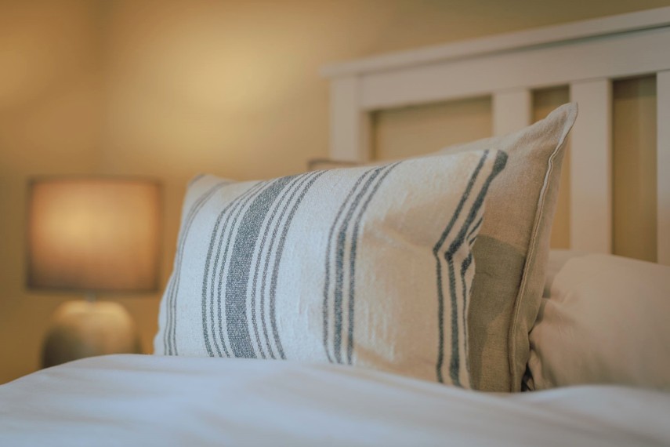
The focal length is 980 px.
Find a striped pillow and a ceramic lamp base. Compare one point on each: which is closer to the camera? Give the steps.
Striped pillow: at (333, 266), depth ≈ 131.5 cm
Ceramic lamp base: at (89, 332), depth ≈ 224.2 cm
Comparison: 131.5 < 224.2
Closer: striped pillow
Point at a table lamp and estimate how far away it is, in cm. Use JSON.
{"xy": [93, 258], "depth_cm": 223.8}
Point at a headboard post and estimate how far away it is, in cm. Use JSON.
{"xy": [349, 121], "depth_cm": 216.1}
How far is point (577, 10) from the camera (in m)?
1.93
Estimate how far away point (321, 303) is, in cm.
130.8
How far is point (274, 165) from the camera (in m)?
2.38
